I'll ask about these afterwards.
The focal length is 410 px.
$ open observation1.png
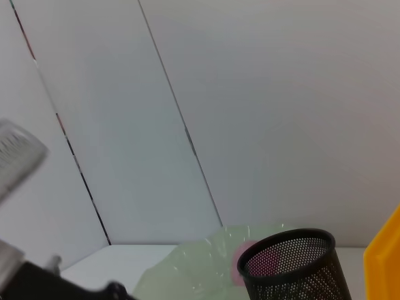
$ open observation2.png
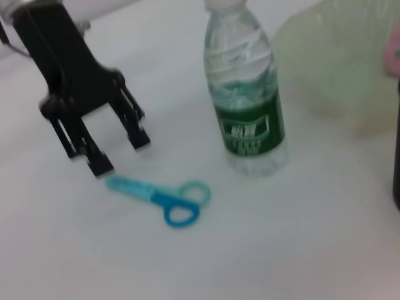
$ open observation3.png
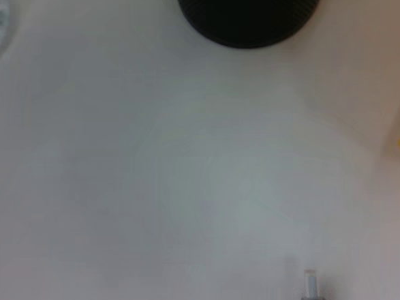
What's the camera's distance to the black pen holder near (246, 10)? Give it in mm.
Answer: 195mm
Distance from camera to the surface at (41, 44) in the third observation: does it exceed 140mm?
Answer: Yes
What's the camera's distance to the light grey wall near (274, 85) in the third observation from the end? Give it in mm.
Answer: 536mm
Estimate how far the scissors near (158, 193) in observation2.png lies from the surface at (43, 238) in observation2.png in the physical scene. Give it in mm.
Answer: 119mm
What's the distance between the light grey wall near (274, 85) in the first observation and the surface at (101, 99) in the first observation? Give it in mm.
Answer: 407mm
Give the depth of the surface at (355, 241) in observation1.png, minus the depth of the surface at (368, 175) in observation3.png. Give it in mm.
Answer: 335mm
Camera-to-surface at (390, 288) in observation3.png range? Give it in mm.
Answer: 186mm
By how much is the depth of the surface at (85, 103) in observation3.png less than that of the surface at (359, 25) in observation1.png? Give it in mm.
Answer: 213mm
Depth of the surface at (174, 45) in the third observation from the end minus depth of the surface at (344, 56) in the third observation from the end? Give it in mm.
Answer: 173mm
